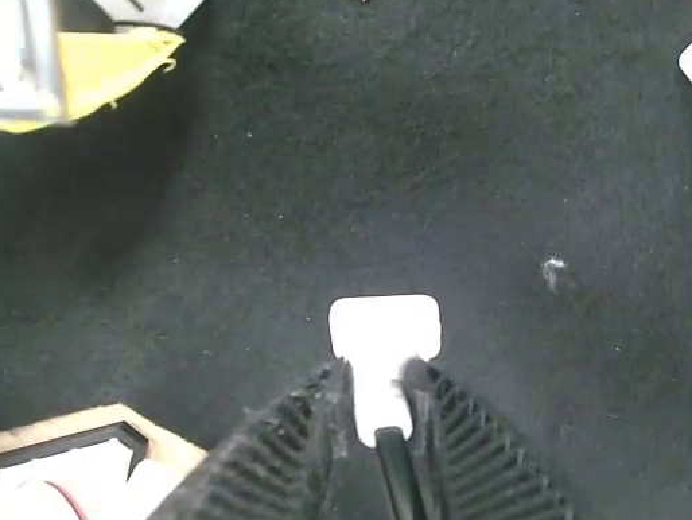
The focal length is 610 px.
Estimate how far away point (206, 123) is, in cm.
21.6
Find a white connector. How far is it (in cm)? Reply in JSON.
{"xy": [385, 332], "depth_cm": 13.8}
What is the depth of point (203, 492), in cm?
9.1
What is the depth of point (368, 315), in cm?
13.8
